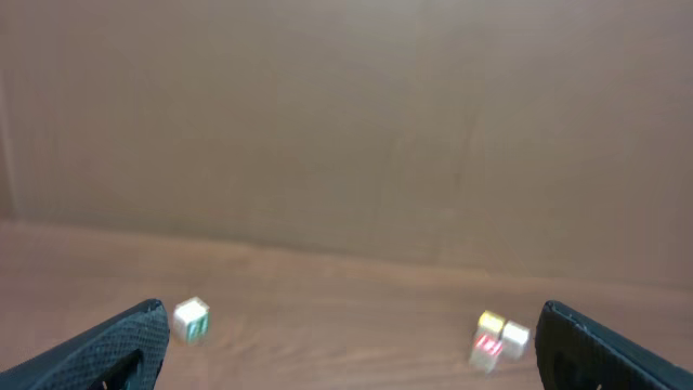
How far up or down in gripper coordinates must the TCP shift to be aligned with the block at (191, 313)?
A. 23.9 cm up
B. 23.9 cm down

B. 23.9 cm down

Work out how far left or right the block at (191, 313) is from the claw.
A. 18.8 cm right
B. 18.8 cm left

B. 18.8 cm left

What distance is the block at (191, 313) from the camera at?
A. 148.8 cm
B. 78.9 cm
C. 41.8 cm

C. 41.8 cm

